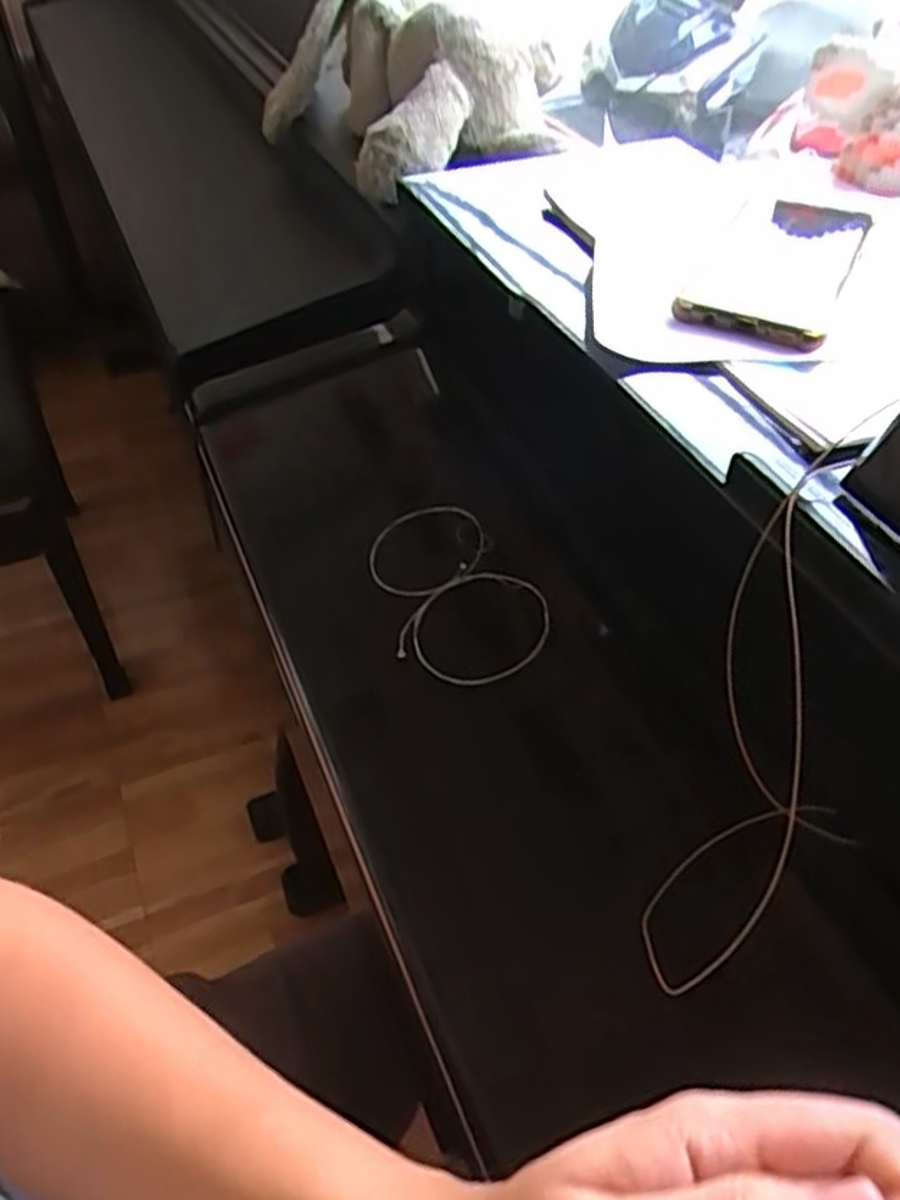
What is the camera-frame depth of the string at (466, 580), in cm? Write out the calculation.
Edge pixels: (386, 525), (518, 674)
Actual size across the view ≈ 11.0 cm
Apparent size = sqrt((518 - 386)^2 + (674 - 525)^2) = 199 px
Focal length ≈ 880 px
Distance from the camera = focal length * actual size / apparent size = 880 * 11.0 / 199 = 48.6 cm
